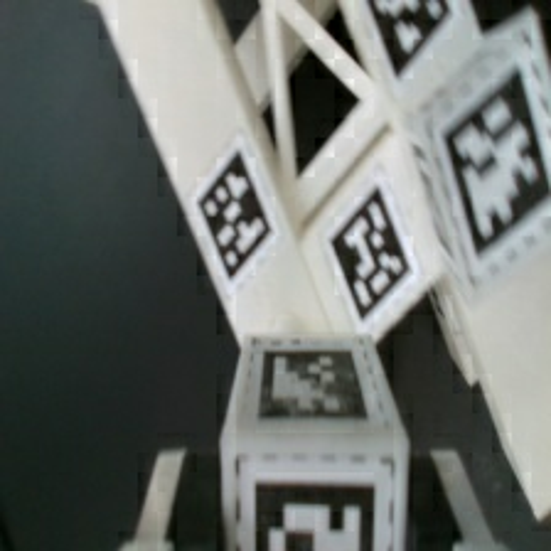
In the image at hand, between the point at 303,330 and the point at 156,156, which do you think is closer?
the point at 303,330

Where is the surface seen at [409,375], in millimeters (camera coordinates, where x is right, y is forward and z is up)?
(80, 241, -36)

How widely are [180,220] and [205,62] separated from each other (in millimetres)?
117

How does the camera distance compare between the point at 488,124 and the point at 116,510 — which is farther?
the point at 116,510

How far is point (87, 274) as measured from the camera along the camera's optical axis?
260 mm

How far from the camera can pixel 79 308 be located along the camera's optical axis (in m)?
0.264

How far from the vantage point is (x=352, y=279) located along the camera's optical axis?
142 mm

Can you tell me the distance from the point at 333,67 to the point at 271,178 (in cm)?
3.3

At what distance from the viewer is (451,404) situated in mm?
239

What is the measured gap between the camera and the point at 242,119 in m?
0.140

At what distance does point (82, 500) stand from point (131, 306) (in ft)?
0.313

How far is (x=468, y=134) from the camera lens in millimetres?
101

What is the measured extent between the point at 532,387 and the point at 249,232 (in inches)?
4.11

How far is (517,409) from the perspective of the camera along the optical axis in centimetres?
13.8

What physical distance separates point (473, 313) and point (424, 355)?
0.350 ft

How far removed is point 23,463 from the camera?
286 millimetres

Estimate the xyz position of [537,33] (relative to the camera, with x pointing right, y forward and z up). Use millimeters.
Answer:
(65, 98, 34)

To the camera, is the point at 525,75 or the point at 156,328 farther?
the point at 156,328

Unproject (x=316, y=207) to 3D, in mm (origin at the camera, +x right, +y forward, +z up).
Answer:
(14, 149, 14)

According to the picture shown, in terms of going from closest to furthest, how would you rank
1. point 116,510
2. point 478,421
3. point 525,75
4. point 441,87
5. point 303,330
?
point 525,75 < point 441,87 < point 303,330 < point 478,421 < point 116,510

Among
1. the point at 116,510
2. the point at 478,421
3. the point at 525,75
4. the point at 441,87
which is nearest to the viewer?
the point at 525,75

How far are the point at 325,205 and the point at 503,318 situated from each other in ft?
0.213

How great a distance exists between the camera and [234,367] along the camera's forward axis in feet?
0.837
